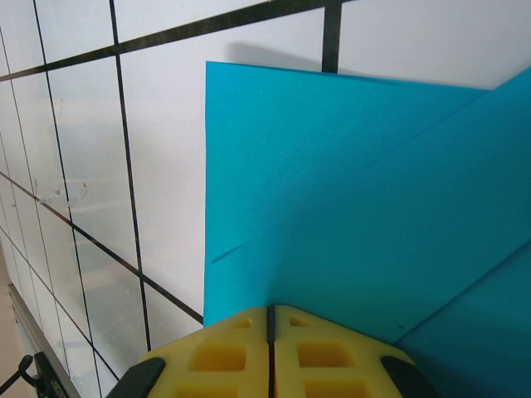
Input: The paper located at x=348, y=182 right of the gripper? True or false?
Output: True
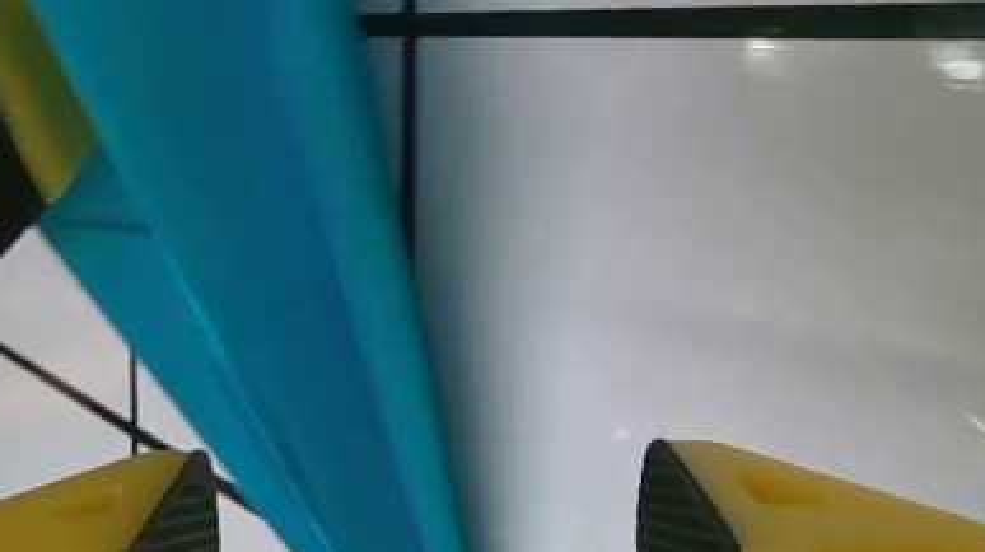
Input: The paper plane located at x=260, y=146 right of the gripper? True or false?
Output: False
